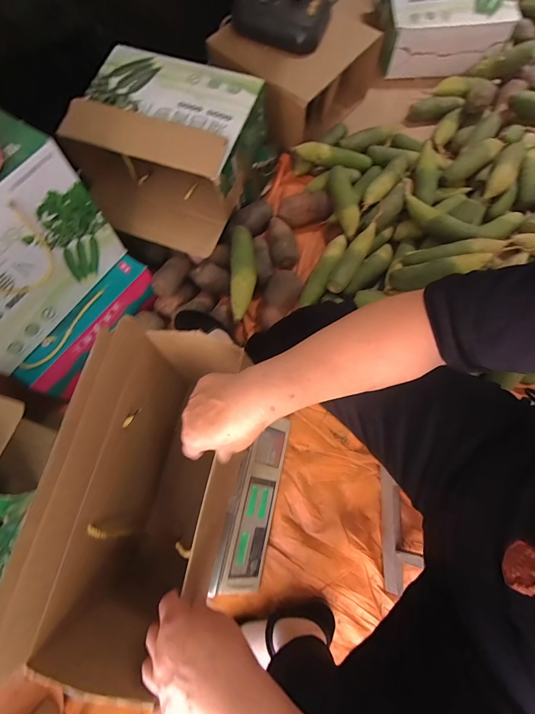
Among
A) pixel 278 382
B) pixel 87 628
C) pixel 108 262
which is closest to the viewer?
pixel 278 382

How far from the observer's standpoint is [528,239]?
0.757 m

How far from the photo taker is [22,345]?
2.079 ft

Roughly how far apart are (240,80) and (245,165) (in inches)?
6.24

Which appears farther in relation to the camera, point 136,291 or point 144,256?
point 144,256

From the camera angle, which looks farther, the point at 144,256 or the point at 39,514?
the point at 144,256

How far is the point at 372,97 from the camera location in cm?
107.9

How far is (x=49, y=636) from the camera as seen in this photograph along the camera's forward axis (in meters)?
0.343

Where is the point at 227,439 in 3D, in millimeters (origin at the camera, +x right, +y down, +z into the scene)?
(-36, 74, 294)

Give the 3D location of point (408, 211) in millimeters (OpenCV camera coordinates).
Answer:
(371, -383, 860)

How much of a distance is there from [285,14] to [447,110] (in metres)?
0.569

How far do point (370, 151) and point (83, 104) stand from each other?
2.416ft

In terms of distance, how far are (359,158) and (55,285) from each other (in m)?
0.864

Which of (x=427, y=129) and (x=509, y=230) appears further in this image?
(x=427, y=129)

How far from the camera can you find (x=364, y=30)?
0.929 m

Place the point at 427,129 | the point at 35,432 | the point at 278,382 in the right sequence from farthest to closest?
the point at 427,129
the point at 35,432
the point at 278,382

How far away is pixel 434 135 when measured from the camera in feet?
3.211

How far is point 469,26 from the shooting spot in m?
0.973

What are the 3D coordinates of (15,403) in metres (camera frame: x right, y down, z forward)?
(-0.382, 0.070, 0.495)

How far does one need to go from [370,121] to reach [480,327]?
118.4 cm

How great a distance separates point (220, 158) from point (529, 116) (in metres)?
0.983

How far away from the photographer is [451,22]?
973 millimetres

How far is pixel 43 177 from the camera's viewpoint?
19.97 inches
